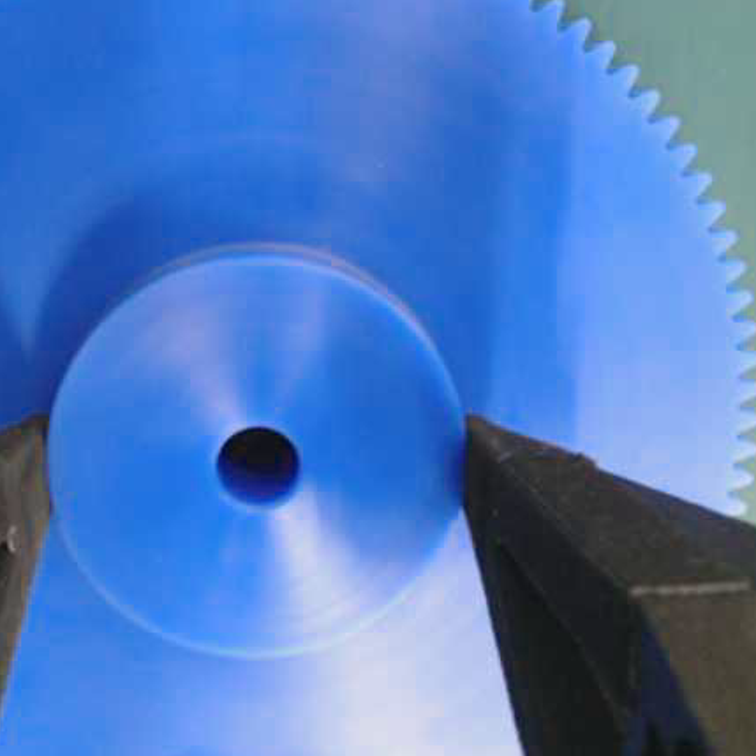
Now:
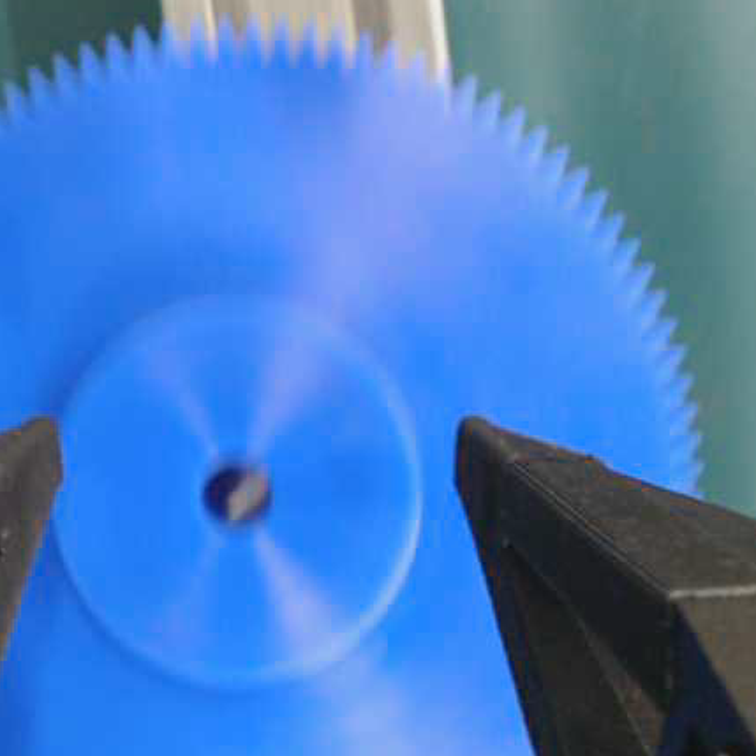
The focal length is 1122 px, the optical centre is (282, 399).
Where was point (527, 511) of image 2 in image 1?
on the gripper
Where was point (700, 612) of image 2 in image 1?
on the gripper
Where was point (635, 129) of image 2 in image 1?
out of view
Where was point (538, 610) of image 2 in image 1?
on the gripper
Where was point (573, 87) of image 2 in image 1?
out of view
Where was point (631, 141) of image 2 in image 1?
out of view
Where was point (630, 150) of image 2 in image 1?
out of view
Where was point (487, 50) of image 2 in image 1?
out of view
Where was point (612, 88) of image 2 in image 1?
out of view
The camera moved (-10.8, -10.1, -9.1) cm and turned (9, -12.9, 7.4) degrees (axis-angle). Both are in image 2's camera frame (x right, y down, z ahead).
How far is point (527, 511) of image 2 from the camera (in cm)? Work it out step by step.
In image 1: it moves with the camera, so can't triangulate
Depth by eye ≈ 12.2 cm
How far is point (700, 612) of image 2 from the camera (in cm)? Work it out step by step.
In image 1: it moves with the camera, so can't triangulate
Depth by eye ≈ 8.3 cm
